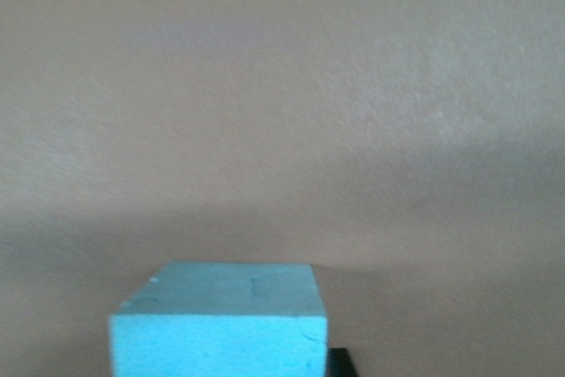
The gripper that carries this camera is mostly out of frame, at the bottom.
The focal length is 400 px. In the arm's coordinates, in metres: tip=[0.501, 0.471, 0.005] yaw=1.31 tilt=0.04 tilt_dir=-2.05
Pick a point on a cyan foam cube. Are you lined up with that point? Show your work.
Cyan foam cube: pixel (220, 348)
Where the gripper would land: (245, 362)
Gap right in the image ≈ -0.002 m
Gap up in the image ≈ 0.030 m
Image right, in the arm's axes = (cos(yaw), sin(yaw)) = (cos(1.31), sin(1.31)) = (0.258, 0.966)
Image up, in the arm's axes = (-sin(yaw), cos(yaw)) = (-0.966, 0.258)
Move = gap right × image right + gap up × image up = -0.002 × (0.258, 0.966) + 0.030 × (-0.966, 0.258) = (-0.029, 0.006) m
New position = tip + move = (0.501, 0.471) + (-0.029, 0.006) = (0.472, 0.477) m
Length of the move = √((-0.029)² + 0.006²) = 0.030 m
Lined up (within 0.02 m)? 0.030 ≥ 0.02, so no
